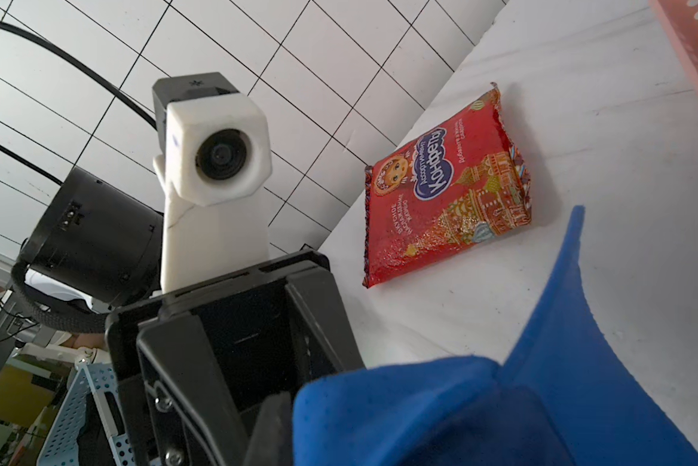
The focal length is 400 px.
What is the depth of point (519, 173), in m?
0.457
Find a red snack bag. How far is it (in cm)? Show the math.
Location: (446, 190)
Edges: (366, 213), (518, 150)
Span in pixels = √((518 - 366)² + (213 - 150)²) = 165 px
Actual span ≈ 22.5 cm
Distance from the camera = focal length × actual span / span in pixels = 400 × 22.5 / 165 = 54.5 cm
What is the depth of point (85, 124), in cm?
62.0
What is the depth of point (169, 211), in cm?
15.9
